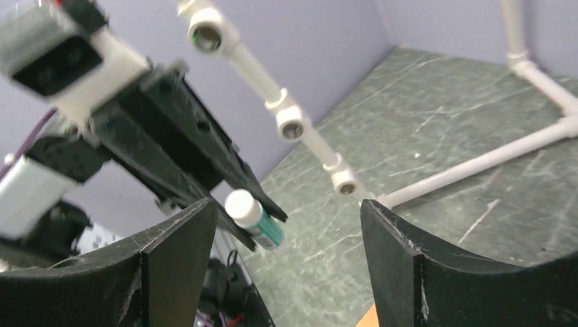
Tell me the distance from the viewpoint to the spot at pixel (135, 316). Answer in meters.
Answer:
0.078 m
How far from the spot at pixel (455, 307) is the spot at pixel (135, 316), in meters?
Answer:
0.072 m
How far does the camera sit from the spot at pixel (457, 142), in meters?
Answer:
0.601 m
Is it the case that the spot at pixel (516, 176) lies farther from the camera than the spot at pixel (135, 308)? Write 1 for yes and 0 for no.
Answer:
1
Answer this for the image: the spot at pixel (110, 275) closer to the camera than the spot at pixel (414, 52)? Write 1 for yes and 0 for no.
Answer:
1
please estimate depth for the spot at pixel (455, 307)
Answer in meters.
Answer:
0.057 m
